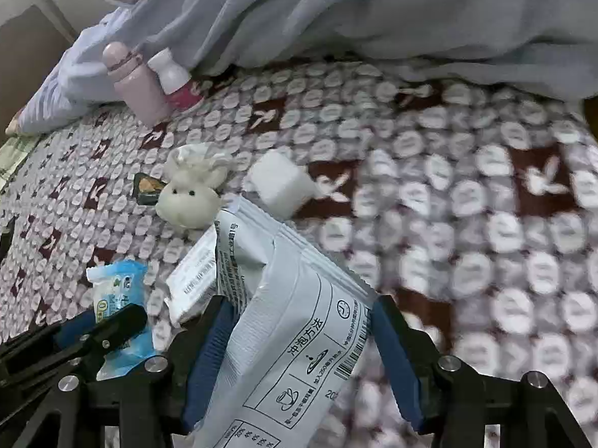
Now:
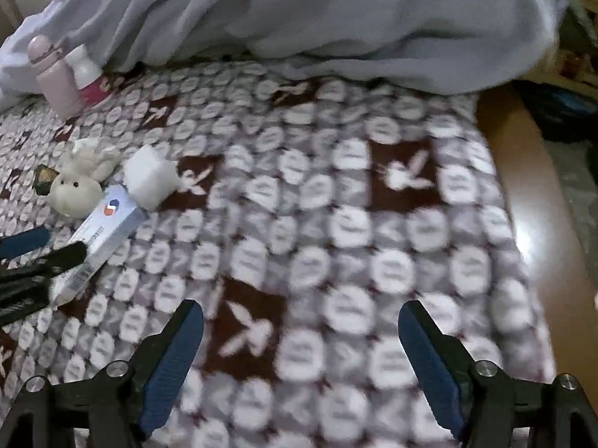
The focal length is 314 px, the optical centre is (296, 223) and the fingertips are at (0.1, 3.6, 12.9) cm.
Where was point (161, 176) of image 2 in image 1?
[299, 182]
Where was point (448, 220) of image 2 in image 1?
[584, 224]
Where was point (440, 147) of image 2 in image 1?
[568, 152]
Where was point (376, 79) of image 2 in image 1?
[498, 83]
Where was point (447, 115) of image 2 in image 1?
[566, 121]
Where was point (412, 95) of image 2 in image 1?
[532, 99]
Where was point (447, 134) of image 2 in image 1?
[571, 140]
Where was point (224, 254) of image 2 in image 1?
[386, 263]
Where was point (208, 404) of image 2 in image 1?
[385, 416]
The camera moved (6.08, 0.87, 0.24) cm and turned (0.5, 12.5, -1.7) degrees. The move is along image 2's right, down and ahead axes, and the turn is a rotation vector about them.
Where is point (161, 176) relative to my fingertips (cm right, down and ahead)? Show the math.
In image 1: (299, 182)
Lens distortion: too large to triangulate
Depth by eye ≈ 23.6 cm
Right of the camera ≈ -10.9 cm
Down from the camera ≈ -3.9 cm
From the fingertips = (right, down, depth) - fingertips = (-10.9, -3.9, 23.6) - (0.1, 3.6, 12.9) = (-11.0, -7.5, 10.7) cm
If I closed now, would that point be between the fingertips? no
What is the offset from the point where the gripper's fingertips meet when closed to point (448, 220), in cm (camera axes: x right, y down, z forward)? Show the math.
In image 1: (584, 224)
Lens distortion: too large to triangulate
Depth by eye ≈ 17.3 cm
Right of the camera ≈ 9.1 cm
Down from the camera ≈ -0.2 cm
From the fingertips = (right, down, depth) - fingertips = (9.1, -0.2, 17.3) - (0.1, 3.6, 12.9) = (9.0, -3.8, 4.4) cm
If I closed now, would that point be between the fingertips? no
